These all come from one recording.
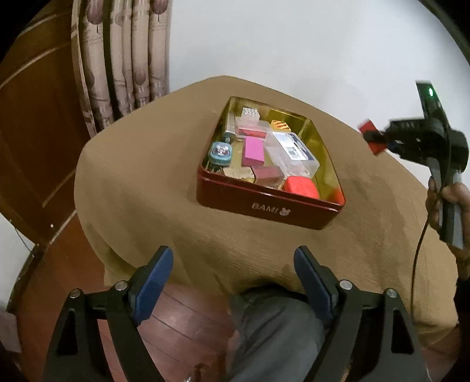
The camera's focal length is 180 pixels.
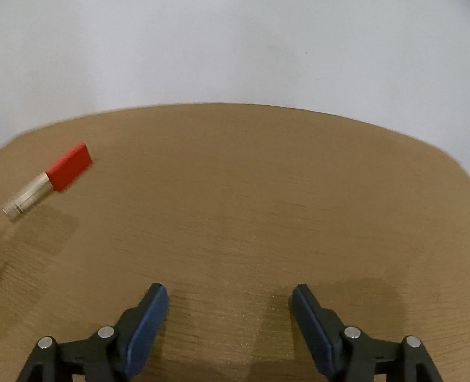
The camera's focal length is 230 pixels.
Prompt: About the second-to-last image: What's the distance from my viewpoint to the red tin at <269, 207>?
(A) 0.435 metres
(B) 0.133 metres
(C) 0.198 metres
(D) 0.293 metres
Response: C

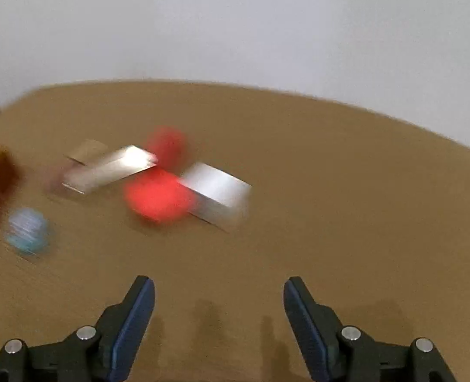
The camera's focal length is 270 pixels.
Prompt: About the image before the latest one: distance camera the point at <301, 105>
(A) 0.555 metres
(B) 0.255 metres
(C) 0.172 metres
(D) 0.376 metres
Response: D

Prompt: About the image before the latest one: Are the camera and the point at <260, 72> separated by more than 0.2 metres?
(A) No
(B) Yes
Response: B

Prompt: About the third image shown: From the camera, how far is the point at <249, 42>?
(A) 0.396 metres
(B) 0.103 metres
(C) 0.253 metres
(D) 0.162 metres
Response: A

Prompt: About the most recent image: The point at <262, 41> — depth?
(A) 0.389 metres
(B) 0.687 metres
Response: A

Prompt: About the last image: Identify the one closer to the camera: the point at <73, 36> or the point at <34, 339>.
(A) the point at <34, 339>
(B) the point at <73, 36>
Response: A

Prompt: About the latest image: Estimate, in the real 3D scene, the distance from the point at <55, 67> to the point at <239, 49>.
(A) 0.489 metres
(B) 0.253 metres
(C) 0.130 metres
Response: A

